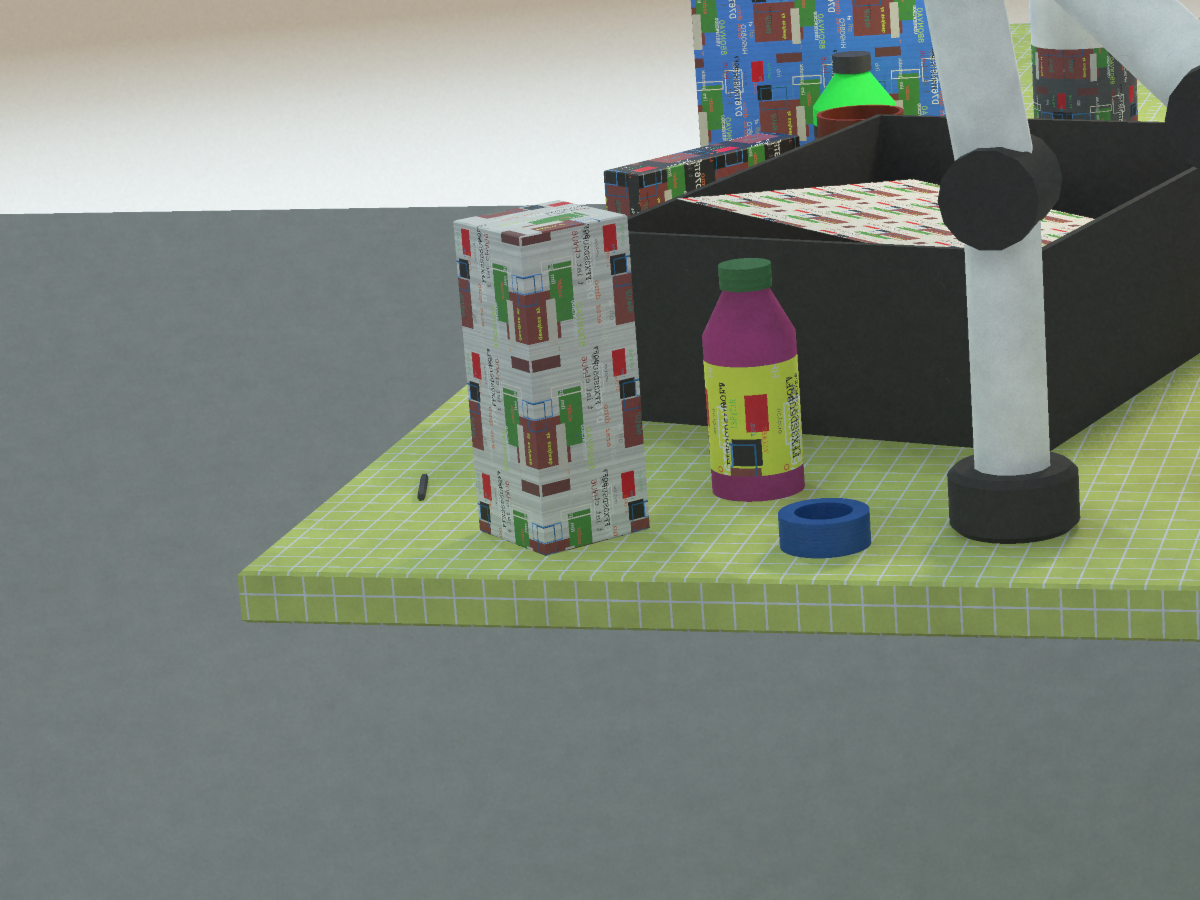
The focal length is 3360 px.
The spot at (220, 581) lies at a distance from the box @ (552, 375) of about 2.86 meters.
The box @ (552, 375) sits 1.82 meters from the camera.
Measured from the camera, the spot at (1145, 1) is 1.64 meters away.
